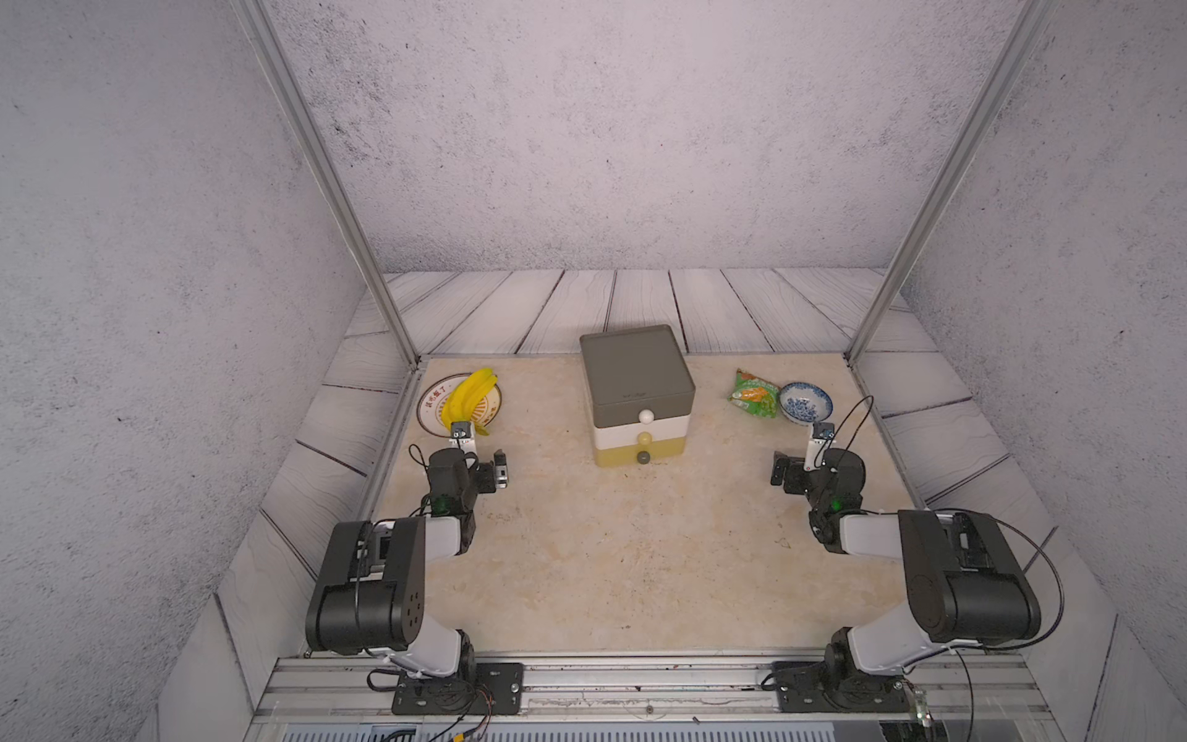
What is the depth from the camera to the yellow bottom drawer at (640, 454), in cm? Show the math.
Physical size: about 19.5 cm
Edge pixels: (596, 460), (685, 448)
Apparent size = sqrt((685 - 596)^2 + (460 - 448)^2) = 90 px
Focal length: about 470 px
Depth = focal length * physical size / apparent size = 470 * 19.5 / 90 = 101.8 cm
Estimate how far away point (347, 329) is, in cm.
98.9
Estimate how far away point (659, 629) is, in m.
0.812
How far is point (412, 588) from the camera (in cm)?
47.5
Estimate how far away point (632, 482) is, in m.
1.000
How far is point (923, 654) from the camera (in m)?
0.534
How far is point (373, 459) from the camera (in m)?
1.088
